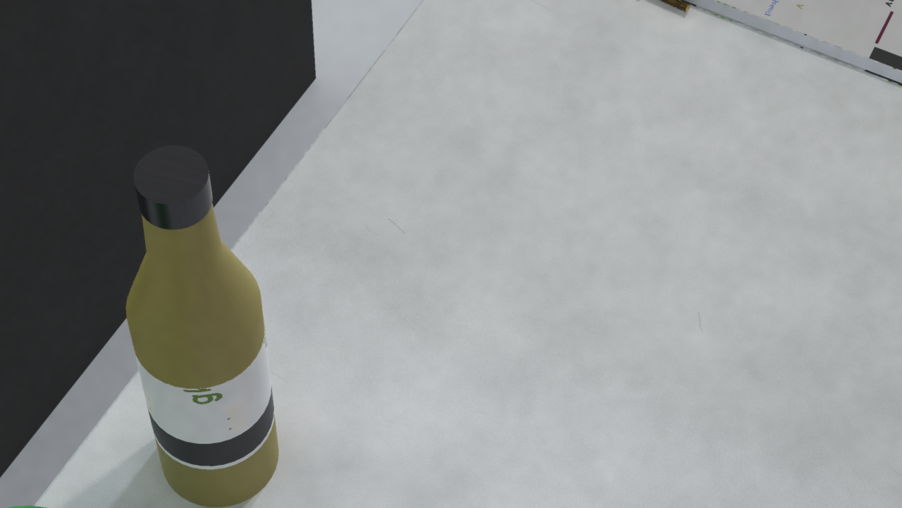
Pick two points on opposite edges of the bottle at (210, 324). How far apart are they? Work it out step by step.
Actual size ≈ 5.8 cm
Edges: (130, 334), (263, 318)
Apparent size = √((263 - 130)² + (334 - 318)²) = 134 px
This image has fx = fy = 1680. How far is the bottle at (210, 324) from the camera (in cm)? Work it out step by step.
Depth = focal length · actual size / apparent size = 1680 · 5.8 / 134 = 72.7 cm
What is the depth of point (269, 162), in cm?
181.8
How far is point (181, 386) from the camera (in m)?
0.75
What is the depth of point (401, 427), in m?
0.87
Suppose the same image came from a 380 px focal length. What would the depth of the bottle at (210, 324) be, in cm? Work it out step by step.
Depth = focal length · actual size / apparent size = 380 · 5.8 / 134 = 16.4 cm
